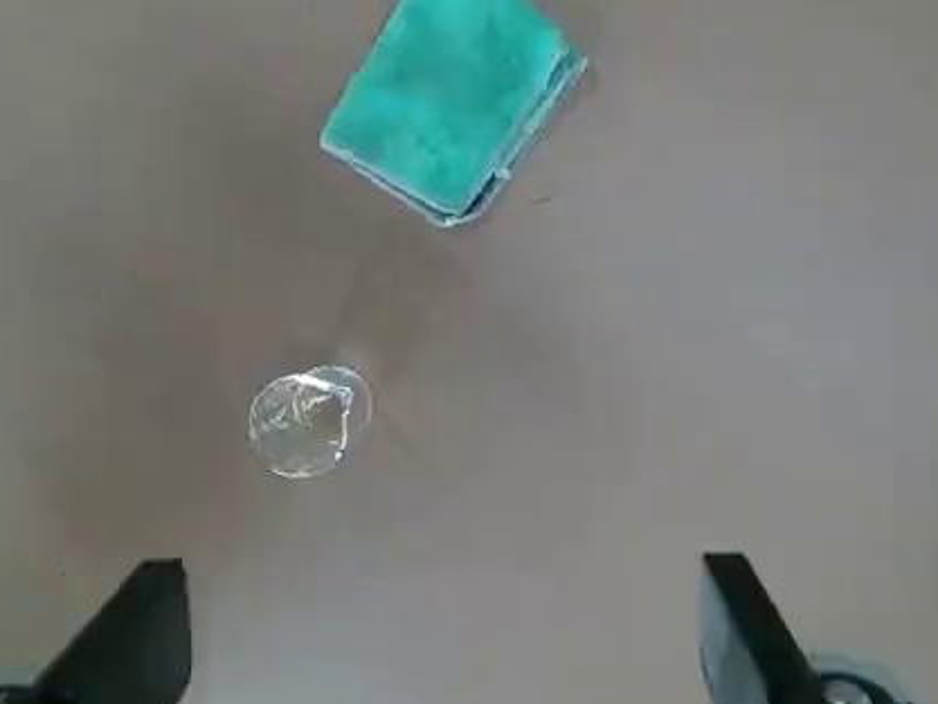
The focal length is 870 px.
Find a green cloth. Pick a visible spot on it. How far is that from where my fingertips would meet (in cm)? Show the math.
Where the fingertips would meet: pixel (452, 561), depth ≈ 15.6 cm
Green cloth: pixel (464, 73), depth ≈ 54.0 cm
Ahead = object depth − fingertip depth = 54.0 − 15.6 = 38.4 cm
Right of the fingertips ≈ -1.4 cm
Down from the fingertips ≈ -16.8 cm
Total distance = √(ahead² + right² + down²) = √(38.4² + (-1.4)² + (-16.8)²) = 41.9 cm
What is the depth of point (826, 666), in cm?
53.8
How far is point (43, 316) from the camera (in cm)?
59.6
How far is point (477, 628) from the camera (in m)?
0.564
